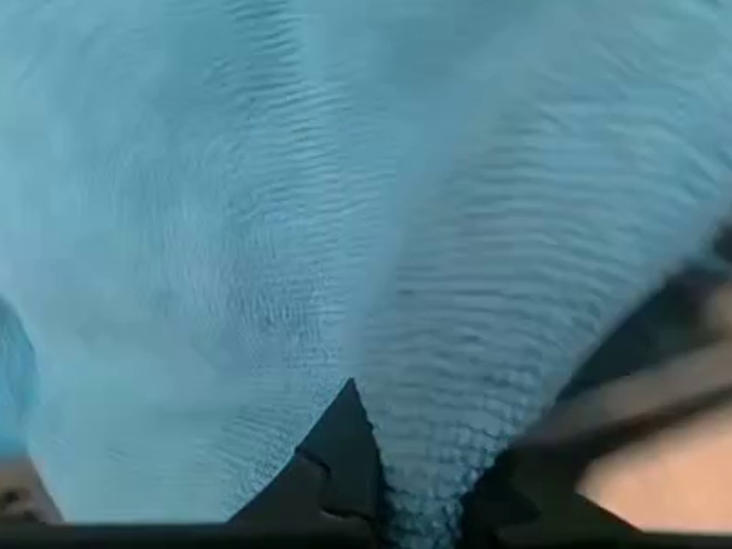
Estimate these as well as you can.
Input: I'd like the distance from the camera to the point at <515, 471>.
Output: About 70mm.
Input: I'd like the distance from the camera to the point at <413, 502>.
Output: About 71mm.
Input: I'd like the distance from the camera to the point at <486, 445>.
Output: About 74mm.
